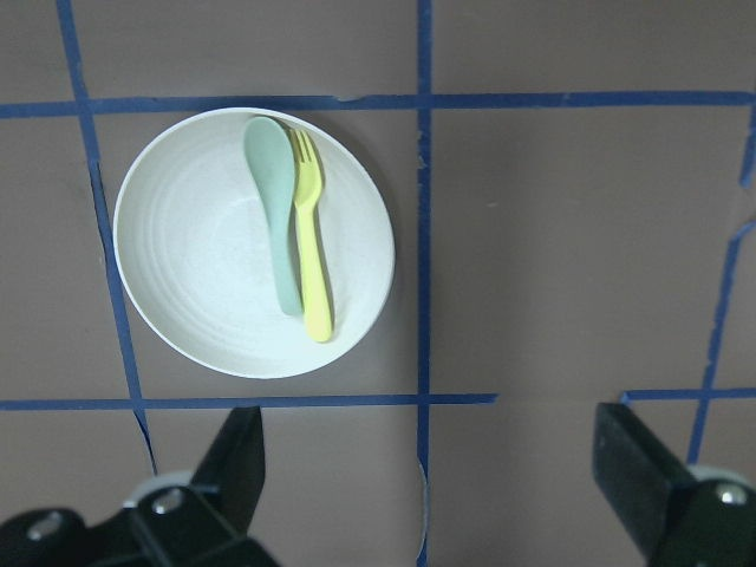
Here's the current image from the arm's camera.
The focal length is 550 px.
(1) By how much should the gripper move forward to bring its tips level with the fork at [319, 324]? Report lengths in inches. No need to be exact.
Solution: about 10 inches
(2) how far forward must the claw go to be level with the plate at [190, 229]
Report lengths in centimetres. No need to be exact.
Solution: about 26 centimetres
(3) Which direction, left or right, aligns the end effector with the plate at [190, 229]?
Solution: left
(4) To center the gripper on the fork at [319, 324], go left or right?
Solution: left
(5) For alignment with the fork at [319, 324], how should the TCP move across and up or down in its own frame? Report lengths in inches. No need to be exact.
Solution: left 3 inches; down 2 inches
